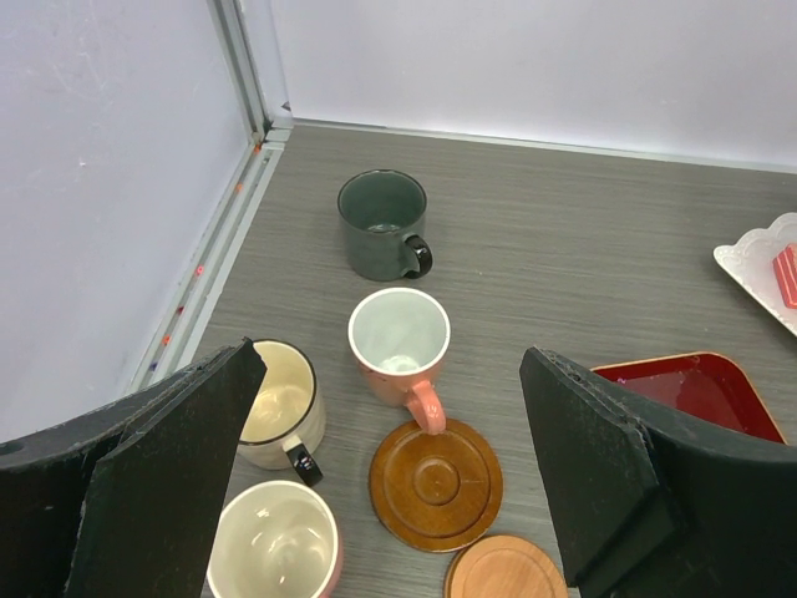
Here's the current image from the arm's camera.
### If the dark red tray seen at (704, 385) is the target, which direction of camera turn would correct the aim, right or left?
right

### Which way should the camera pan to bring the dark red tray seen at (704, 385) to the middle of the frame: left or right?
right

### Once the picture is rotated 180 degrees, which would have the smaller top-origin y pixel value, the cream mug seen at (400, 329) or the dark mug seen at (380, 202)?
the cream mug

